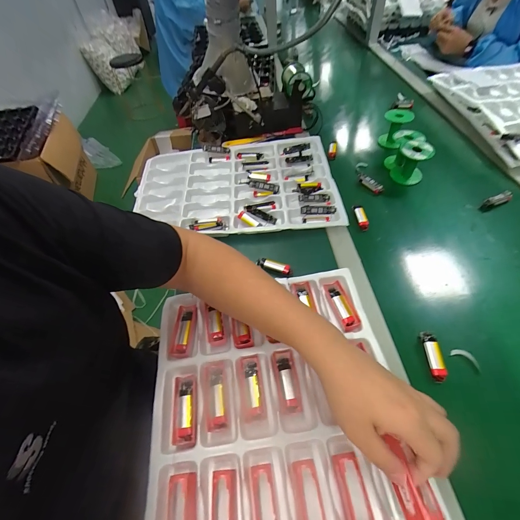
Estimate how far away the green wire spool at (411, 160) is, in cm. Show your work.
Edge pixels: (424, 141), (401, 185)
True size ≈ 11.2 cm
Size in pixels = sqrt((424 - 401)^2 + (185 - 141)^2) = 50 px
Focal length ≈ 280 px
Distance from the camera = focal length * true size / size in pixels = 280 * 11.2 / 50 = 62.7 cm
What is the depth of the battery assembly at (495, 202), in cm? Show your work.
Edge pixels: (478, 208), (512, 194)
True size ≈ 7.6 cm
Size in pixels = sqrt((512 - 478)^2 + (208 - 194)^2) = 37 px
Distance from the camera = focal length * true size / size in pixels = 280 * 7.6 / 37 = 57.5 cm
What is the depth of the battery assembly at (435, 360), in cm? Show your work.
Edge pixels: (426, 332), (441, 382)
True size ≈ 7.4 cm
Size in pixels = sqrt((441 - 426)^2 + (382 - 332)^2) = 52 px
Distance from the camera = focal length * true size / size in pixels = 280 * 7.4 / 52 = 39.8 cm
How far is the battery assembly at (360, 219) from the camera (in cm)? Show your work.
Edge pixels: (357, 206), (365, 230)
True size ≈ 5.3 cm
Size in pixels = sqrt((365 - 357)^2 + (230 - 206)^2) = 25 px
Distance from the camera = focal length * true size / size in pixels = 280 * 5.3 / 25 = 59.4 cm
